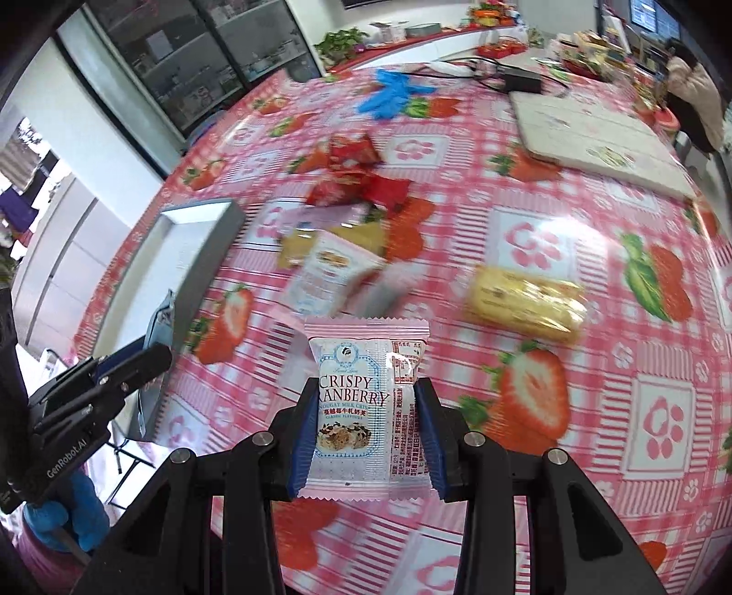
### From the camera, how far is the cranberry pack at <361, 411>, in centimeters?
About 10.1 centimeters.

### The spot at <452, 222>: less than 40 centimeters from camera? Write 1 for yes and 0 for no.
1

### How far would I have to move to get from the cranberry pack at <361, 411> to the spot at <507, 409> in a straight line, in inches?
About 3.9 inches.

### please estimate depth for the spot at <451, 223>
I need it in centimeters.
Maybe 21.1 centimeters.

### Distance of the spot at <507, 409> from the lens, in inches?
Its depth is about 5.8 inches.

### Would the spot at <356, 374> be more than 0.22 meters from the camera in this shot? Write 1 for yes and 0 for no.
0

